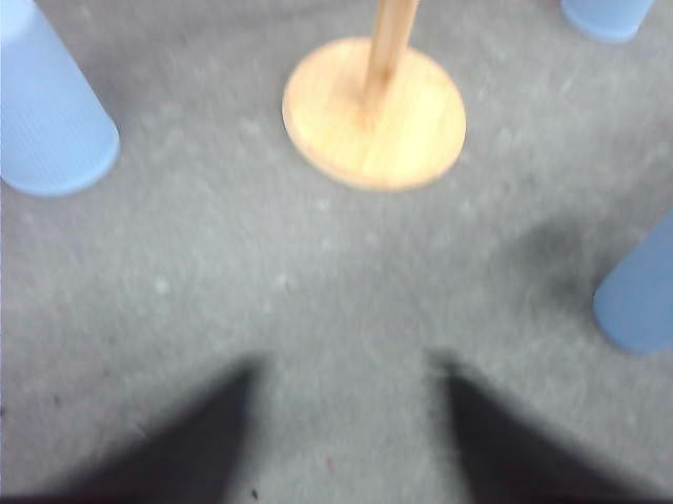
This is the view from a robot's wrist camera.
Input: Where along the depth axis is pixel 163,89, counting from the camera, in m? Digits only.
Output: 0.388
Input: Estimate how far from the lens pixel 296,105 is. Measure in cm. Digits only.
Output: 38.3
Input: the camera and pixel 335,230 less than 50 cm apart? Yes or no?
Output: yes
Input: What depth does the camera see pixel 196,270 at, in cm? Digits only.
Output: 31.9
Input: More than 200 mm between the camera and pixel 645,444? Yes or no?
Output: yes
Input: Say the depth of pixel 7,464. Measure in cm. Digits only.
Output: 25.4
